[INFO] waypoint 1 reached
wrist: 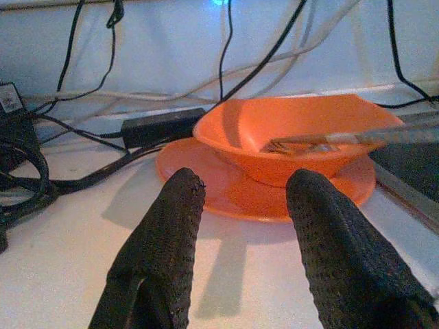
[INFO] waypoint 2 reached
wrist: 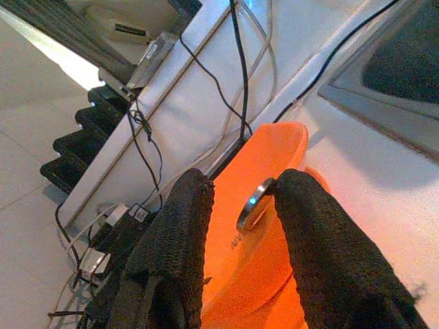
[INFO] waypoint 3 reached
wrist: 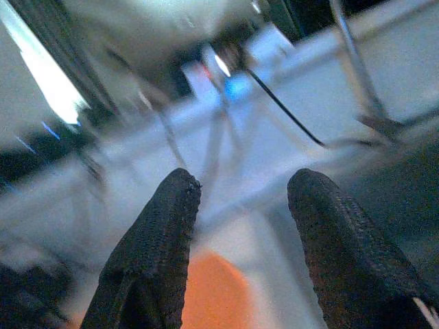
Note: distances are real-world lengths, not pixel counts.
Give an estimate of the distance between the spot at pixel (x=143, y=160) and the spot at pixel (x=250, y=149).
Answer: 21.2 centimetres
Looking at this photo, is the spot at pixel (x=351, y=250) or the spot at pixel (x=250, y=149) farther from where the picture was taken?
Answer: the spot at pixel (x=250, y=149)
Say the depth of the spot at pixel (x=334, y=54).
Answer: 50.9 centimetres
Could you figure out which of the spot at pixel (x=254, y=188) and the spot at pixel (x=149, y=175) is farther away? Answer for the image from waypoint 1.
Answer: the spot at pixel (x=149, y=175)
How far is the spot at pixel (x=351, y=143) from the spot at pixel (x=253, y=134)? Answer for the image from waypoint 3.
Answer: 19.0 centimetres
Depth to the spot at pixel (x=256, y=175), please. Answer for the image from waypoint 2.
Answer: 25.7 centimetres
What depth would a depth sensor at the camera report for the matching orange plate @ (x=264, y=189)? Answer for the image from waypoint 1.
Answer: 25.9 centimetres
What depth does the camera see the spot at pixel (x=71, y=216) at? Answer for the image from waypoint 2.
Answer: 67.6 centimetres
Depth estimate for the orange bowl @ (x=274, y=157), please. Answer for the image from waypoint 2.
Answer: 23.2 centimetres
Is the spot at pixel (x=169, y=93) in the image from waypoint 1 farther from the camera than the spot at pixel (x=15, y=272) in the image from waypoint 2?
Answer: nope
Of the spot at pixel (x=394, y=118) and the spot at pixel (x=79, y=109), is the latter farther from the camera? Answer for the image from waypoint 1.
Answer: yep
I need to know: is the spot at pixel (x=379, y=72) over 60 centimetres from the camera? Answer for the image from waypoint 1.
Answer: nope
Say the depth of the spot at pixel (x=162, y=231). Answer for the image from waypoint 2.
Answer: 6.8 centimetres
